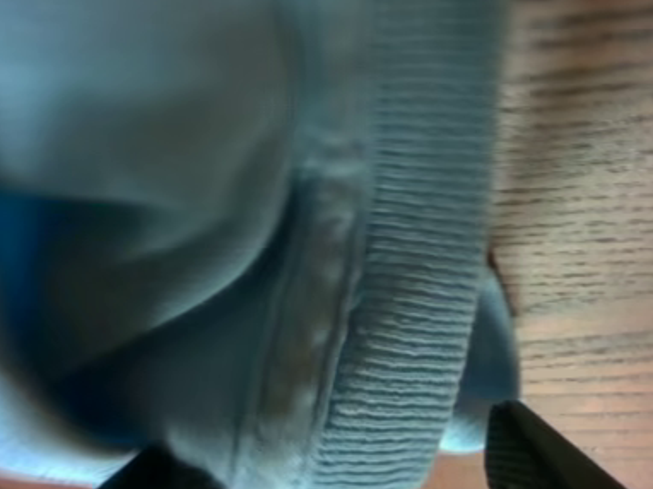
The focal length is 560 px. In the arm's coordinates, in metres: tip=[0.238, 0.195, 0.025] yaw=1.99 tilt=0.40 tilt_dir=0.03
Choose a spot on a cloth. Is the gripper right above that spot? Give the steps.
Cloth: at (158, 108)
Where the gripper would land: (359, 428)
Offset right in the picture ≈ -0.037 m
Offset up in the picture ≈ 0.043 m
Picture right, in the arm's axes = (cos(yaw), sin(yaw)) = (cos(1.99), sin(1.99)) = (-0.407, 0.913)
Picture up, in the arm's axes = (-sin(yaw), cos(yaw)) = (-0.913, -0.407)
Move = offset right × picture right + offset up × picture up = -0.037 × (-0.407, 0.913) + 0.043 × (-0.913, -0.407) = (-0.024, -0.051) m
New position = tip + move = (0.238, 0.195) + (-0.024, -0.051) = (0.214, 0.144) m
Length of the move = √((-0.024)² + (-0.051)²) = 0.056 m
Lined up (within 0.02 m)? 0.056 ≥ 0.02, so no
